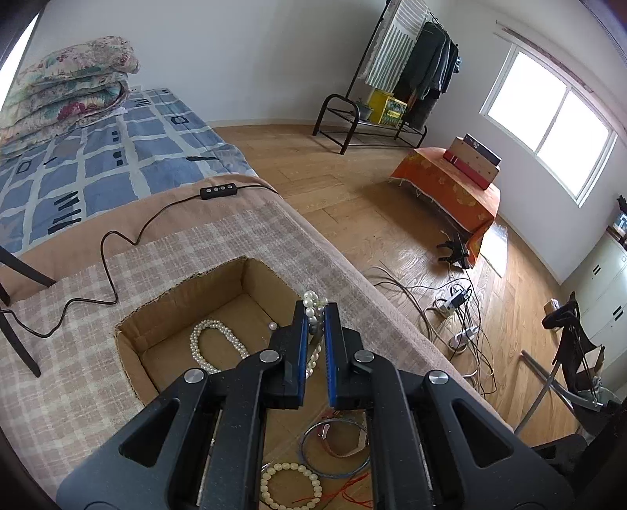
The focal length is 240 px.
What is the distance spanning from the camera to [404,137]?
2773mm

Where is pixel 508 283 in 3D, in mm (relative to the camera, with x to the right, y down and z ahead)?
(1306, 243, 1231)

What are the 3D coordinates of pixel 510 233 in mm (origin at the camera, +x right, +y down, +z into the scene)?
(2187, -158, 2033)

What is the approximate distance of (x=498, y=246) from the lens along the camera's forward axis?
1572 millimetres

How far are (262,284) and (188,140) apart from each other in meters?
0.53

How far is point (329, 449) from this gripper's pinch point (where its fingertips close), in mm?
157

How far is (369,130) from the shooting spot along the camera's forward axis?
2.26 m

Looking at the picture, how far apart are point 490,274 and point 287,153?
57.67 inches

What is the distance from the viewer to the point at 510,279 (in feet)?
4.19

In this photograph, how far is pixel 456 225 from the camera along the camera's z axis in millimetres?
1333

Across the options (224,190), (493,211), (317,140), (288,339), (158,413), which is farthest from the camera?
(317,140)

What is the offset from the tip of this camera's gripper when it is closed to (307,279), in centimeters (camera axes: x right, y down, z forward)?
(-1.0, 0.8, 19.8)

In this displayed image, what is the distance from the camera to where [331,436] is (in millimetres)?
179

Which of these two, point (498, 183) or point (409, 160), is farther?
point (498, 183)

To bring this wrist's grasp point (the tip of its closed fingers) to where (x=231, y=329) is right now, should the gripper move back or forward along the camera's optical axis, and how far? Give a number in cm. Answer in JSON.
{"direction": "forward", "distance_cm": 11.1}

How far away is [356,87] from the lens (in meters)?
1.69

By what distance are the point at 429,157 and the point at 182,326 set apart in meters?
1.56

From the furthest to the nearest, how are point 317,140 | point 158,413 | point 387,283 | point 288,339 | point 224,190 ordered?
point 317,140 > point 387,283 > point 224,190 > point 288,339 > point 158,413

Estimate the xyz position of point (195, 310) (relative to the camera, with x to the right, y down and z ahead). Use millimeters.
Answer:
(-124, 66, 225)

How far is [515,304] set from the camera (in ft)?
3.61

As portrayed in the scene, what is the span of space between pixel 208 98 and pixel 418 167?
1.37 m

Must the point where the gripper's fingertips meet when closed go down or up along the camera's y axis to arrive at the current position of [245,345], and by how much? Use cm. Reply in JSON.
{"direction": "down", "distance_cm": 6.9}

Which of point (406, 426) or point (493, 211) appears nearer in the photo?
point (406, 426)

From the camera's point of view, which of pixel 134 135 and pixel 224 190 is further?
pixel 134 135

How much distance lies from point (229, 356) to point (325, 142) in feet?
5.69

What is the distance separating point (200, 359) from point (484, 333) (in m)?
1.13

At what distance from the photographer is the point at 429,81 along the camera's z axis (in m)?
1.47
